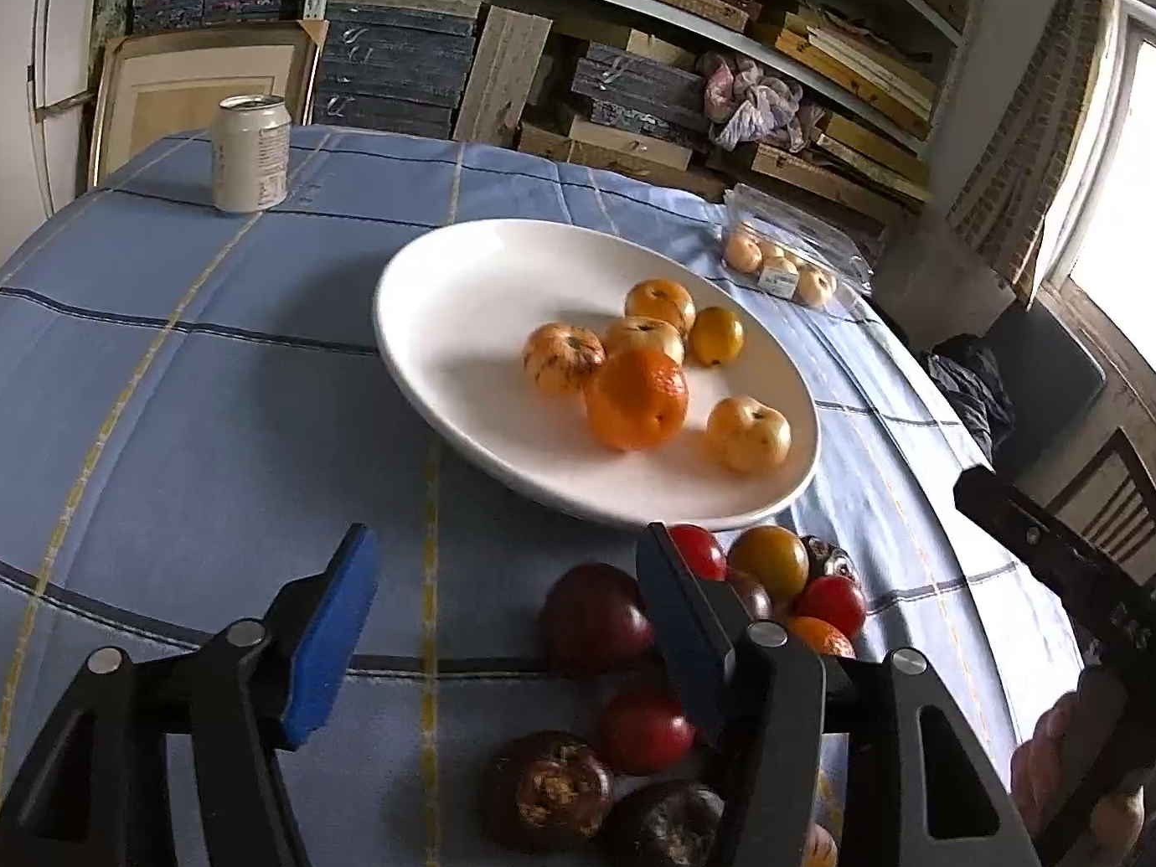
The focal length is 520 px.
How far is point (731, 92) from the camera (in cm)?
110.9
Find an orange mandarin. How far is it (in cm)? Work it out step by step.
Position in the image: (636, 396)
Endpoints: (583, 406), (688, 393)
Size in pixels = sqrt((688 - 583)^2 + (406 - 393)^2) = 106 px
Physical size: about 4.8 cm
Distance from the camera = focal length * physical size / size in pixels = 520 * 4.8 / 106 = 23.5 cm
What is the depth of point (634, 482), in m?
0.230
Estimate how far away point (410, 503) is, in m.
0.206
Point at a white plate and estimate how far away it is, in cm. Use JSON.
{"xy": [441, 299], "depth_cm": 28.8}
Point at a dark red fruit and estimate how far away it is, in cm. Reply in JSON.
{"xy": [590, 619], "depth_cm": 15.3}
